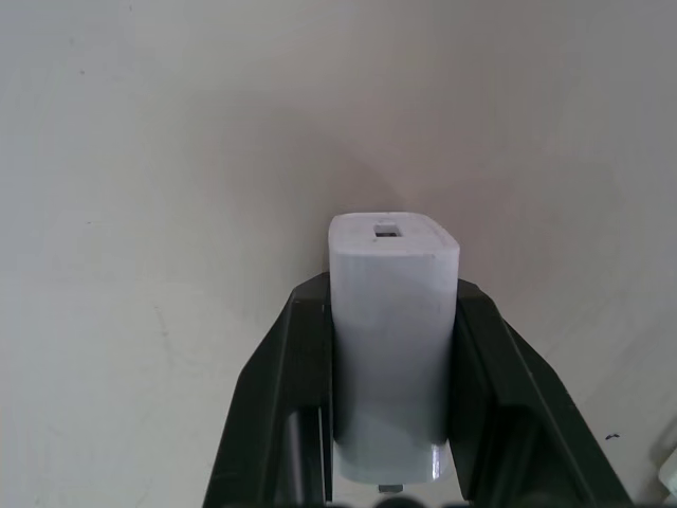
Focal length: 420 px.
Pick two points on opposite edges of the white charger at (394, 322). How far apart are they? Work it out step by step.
Physical size ≈ 5.2 cm
Edge pixels: (394, 213), (394, 484)
Size in pixels = 484 − 213 = 271 px
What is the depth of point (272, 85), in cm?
8.8
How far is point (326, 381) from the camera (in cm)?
6.2
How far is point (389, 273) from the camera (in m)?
0.07
